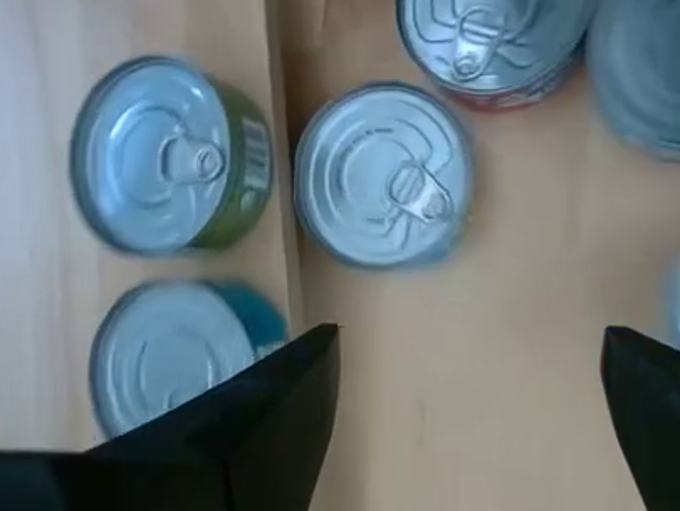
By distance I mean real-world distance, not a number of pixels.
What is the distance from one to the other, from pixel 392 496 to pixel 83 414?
0.543ft

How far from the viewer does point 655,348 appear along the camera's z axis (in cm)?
8.7

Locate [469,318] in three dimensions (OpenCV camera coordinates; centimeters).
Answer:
(6.3, 3.0, 25.7)

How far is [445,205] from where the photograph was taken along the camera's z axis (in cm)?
23.4

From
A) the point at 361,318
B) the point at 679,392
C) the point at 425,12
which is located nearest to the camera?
the point at 679,392

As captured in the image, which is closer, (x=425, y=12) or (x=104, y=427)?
(x=425, y=12)

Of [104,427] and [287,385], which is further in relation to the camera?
[104,427]

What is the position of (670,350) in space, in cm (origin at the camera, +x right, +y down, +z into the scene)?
(5.7, 1.7, 8.7)

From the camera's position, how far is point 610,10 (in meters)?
0.20

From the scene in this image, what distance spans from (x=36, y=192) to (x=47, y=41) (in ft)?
0.27

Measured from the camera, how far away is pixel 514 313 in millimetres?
248

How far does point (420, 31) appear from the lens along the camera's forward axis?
22.8 centimetres

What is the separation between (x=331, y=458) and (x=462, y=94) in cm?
19.5

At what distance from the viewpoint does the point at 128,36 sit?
0.966 feet

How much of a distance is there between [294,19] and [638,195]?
201 millimetres

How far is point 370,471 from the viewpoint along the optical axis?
0.28 m

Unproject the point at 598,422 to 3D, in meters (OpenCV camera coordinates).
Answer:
(0.117, 0.076, 0.230)

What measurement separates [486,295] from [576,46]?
0.12 meters

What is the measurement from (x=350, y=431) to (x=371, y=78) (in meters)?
0.18

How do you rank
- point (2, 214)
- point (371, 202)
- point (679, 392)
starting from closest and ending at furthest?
point (679, 392) → point (371, 202) → point (2, 214)

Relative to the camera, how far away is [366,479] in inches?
11.05

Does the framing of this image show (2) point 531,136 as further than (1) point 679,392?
Yes

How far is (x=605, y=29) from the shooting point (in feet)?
0.66
